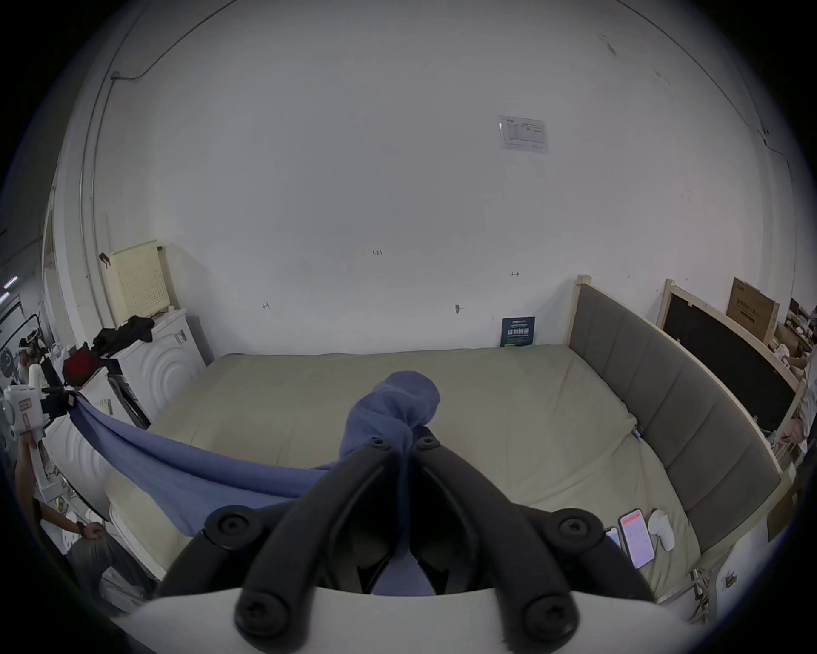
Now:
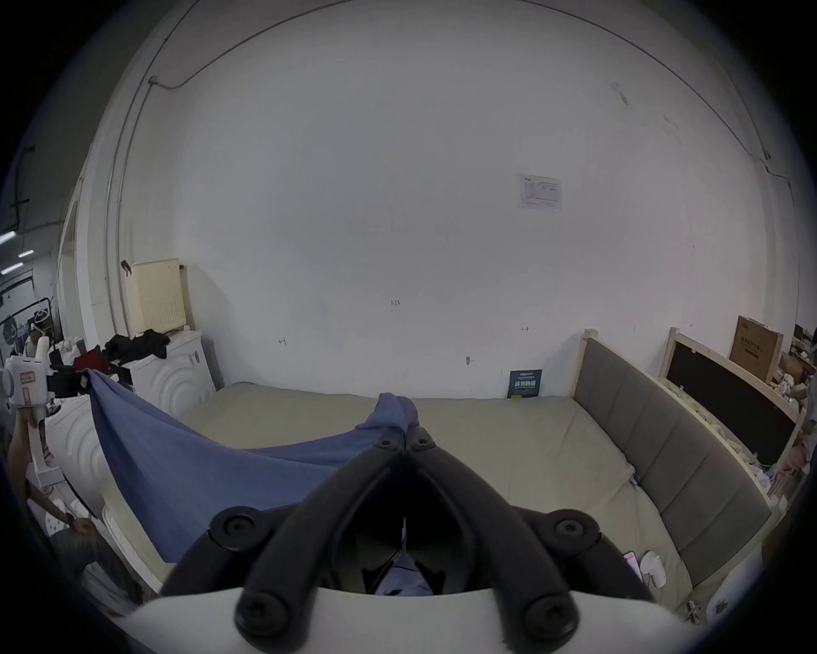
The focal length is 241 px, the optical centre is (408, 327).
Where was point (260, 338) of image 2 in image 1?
[244, 306]
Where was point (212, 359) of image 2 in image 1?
[199, 334]
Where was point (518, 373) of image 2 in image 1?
[511, 320]
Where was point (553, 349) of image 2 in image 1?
[546, 295]
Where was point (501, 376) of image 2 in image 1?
[492, 323]
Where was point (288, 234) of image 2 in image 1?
[262, 195]
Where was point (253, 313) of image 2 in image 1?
[234, 281]
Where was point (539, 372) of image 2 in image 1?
[532, 319]
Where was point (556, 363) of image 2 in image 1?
[549, 310]
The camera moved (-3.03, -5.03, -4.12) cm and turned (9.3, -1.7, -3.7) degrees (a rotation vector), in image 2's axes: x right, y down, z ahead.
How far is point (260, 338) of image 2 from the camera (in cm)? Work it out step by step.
Same point in image 1: (244, 306)
Lens distortion: too large to triangulate
Depth ≈ 123.1 cm
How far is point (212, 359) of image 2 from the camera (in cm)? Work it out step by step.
Same point in image 1: (199, 334)
Lens distortion: too large to triangulate
Depth ≈ 132.7 cm
